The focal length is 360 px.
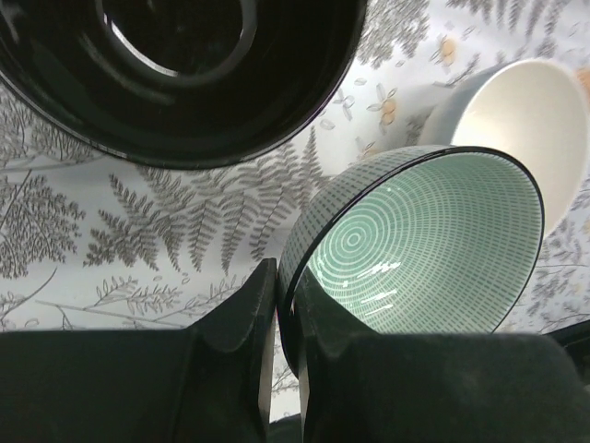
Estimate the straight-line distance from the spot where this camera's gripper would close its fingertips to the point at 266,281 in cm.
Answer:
3.5

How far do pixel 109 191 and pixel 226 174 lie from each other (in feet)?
0.217

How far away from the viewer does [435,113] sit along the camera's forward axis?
0.217 meters

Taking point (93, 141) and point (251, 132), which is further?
point (251, 132)

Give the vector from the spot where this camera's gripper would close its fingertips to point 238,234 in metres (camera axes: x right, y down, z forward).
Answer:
(-0.030, -0.012, 0.082)

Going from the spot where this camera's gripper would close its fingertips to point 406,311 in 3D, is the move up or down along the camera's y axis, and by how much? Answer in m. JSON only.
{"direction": "down", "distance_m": 0.023}

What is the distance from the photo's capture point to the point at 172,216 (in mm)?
215

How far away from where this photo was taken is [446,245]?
16.7cm

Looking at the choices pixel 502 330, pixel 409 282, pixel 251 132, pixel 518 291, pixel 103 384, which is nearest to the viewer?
pixel 103 384

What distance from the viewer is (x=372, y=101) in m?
0.242

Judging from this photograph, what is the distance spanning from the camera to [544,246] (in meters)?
0.342

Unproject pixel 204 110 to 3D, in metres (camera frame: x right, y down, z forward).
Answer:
(-0.032, -0.044, 0.138)

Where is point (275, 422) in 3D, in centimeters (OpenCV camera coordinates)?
(-1.0, 15.4, 28.1)

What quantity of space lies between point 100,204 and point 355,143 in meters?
0.162

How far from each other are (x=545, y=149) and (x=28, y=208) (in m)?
0.322

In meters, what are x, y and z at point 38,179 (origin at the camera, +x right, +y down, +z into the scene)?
(-0.130, -0.024, 0.186)

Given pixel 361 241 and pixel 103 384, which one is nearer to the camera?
pixel 103 384

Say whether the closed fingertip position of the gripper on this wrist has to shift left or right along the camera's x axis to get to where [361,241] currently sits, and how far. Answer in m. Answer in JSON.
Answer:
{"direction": "right", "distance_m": 0.036}

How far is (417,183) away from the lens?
5.89 inches

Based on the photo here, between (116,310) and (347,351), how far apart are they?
0.211m

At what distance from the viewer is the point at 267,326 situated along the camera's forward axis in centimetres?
9.7

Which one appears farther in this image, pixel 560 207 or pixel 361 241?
pixel 560 207

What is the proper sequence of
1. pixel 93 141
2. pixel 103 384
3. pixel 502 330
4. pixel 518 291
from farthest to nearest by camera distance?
1. pixel 502 330
2. pixel 518 291
3. pixel 93 141
4. pixel 103 384

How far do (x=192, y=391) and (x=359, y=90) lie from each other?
9.12 inches

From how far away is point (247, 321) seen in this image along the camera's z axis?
0.084 meters

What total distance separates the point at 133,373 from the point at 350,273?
0.145m

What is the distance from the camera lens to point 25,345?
0.033 metres
